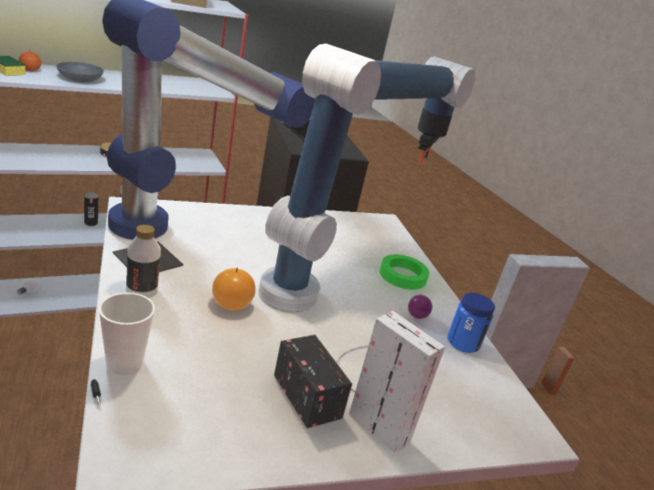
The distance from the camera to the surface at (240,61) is 47.1 in.
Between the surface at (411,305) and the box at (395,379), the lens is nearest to the box at (395,379).
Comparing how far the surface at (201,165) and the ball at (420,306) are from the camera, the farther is the surface at (201,165).
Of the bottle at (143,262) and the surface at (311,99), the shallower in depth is the bottle at (143,262).
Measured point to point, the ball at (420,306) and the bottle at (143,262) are 20.9 in apart.
